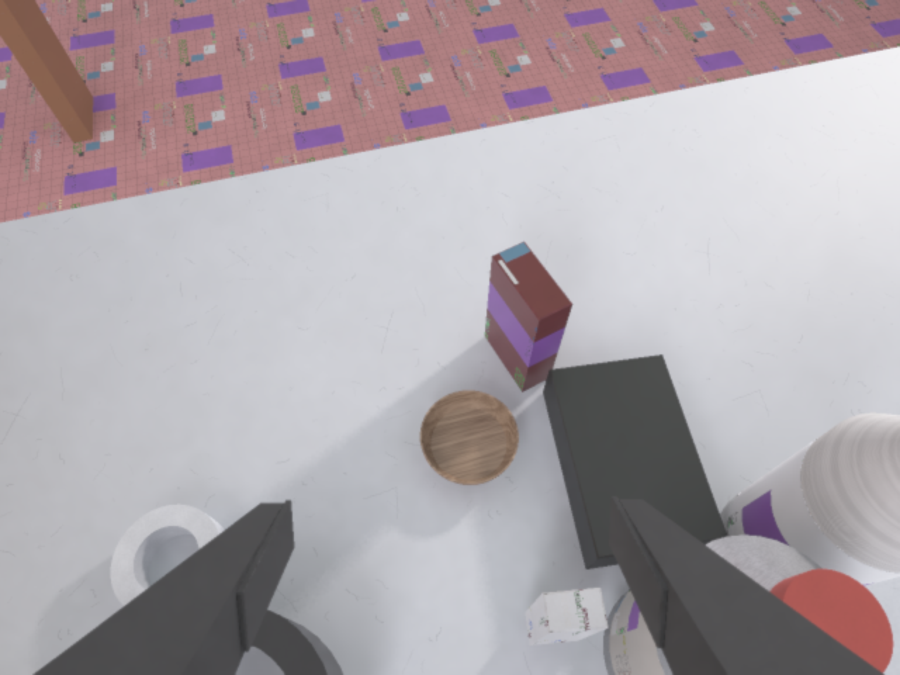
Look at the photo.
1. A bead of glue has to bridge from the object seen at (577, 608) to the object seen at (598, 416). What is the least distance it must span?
About 2.0 centimetres
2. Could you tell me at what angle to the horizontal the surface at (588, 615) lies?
About 0°
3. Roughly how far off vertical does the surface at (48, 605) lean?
About 90°
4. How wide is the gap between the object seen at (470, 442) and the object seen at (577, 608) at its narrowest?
About 6.5 centimetres
